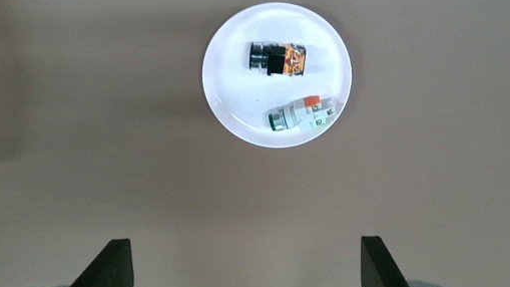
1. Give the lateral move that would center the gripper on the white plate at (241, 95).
2.5 centimetres left to line up with the white plate.
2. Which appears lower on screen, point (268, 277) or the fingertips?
In the image, point (268, 277) appears lower than the fingertips.
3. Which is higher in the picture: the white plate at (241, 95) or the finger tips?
In the picture, the white plate at (241, 95) appears higher than the finger tips.
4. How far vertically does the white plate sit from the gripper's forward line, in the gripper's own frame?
Shift 2.9 centimetres up to line up.
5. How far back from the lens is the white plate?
50.4 centimetres, roughly.
